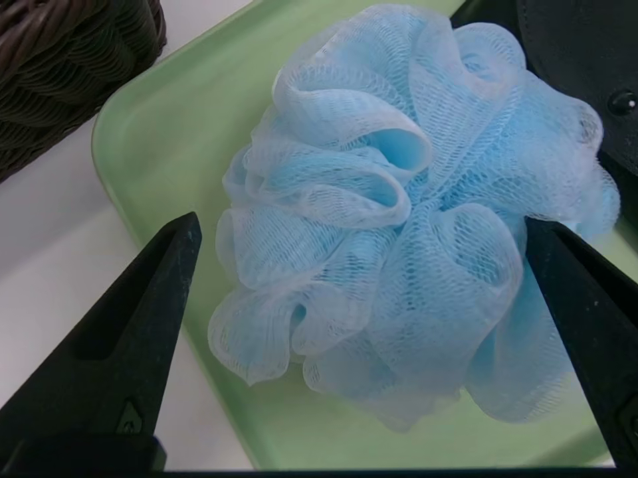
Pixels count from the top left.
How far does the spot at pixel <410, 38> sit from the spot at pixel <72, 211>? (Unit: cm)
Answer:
about 20.1 centimeters
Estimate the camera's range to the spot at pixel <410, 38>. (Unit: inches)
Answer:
about 4.9 inches
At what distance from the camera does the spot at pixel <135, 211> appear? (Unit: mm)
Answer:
about 225 millimeters
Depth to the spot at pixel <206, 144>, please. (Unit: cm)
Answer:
about 22.6 centimeters
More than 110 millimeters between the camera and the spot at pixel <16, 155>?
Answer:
yes
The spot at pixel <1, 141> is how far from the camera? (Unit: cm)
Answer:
about 20.1 centimeters
